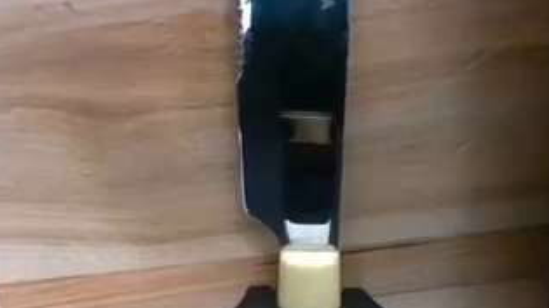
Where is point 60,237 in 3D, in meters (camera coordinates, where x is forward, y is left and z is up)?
(0.096, 0.037, -0.015)

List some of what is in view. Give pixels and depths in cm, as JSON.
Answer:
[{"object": "table knife", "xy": [290, 60], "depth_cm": 8.2}]

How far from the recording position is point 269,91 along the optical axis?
8.3cm

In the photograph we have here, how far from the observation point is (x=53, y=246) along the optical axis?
9.7 cm

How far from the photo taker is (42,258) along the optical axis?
3.86 inches

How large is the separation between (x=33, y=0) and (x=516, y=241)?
86 millimetres

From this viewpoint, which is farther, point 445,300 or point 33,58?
point 445,300

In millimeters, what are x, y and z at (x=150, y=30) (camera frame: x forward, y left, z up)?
(81, 17, 17)

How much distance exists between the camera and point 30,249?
0.319ft

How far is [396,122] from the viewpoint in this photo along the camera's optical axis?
0.088 m

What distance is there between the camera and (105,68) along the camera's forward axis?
0.274 feet

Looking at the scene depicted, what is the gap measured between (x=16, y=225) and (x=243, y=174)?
0.041 metres

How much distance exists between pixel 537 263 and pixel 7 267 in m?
0.095

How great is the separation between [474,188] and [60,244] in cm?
7.1

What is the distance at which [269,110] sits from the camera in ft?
0.277

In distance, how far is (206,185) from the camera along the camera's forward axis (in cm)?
9.2
